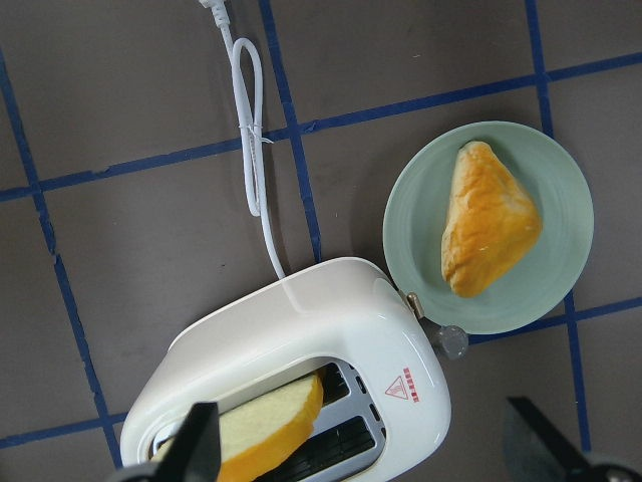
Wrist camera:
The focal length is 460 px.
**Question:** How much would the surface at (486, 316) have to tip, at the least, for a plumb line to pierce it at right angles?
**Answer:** Roughly 35°

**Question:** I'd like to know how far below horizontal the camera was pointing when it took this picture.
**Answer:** Roughly 80°

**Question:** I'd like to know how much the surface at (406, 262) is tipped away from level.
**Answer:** Roughly 32°

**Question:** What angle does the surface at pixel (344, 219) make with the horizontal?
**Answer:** Roughly 0°

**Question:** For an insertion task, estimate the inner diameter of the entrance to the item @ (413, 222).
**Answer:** Roughly 19.0 centimetres

